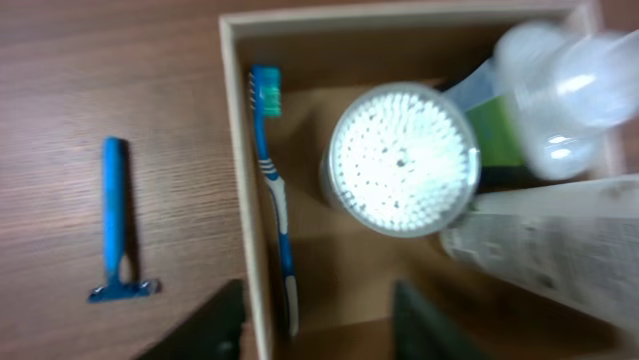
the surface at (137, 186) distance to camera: 23.2 cm.
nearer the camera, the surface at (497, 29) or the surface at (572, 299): The surface at (572, 299).
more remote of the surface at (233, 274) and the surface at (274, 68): The surface at (233, 274).
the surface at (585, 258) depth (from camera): 11.9 cm.
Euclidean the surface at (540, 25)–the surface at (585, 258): 11.5 cm.
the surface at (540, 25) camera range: 16.1 cm.
